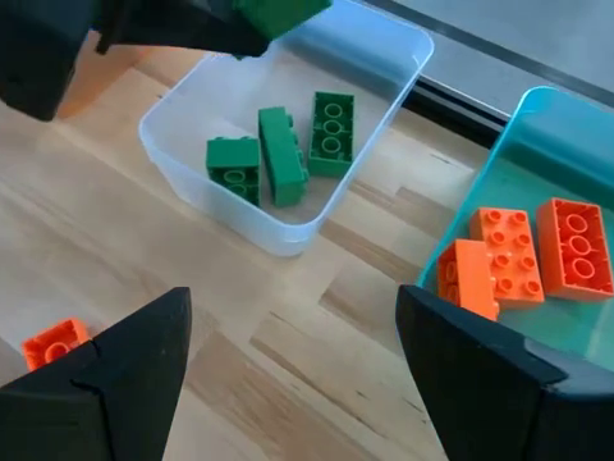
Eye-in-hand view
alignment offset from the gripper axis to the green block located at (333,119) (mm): 45 to the right; 25 up
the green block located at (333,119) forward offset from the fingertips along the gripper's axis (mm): 226
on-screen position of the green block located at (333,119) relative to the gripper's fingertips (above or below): above
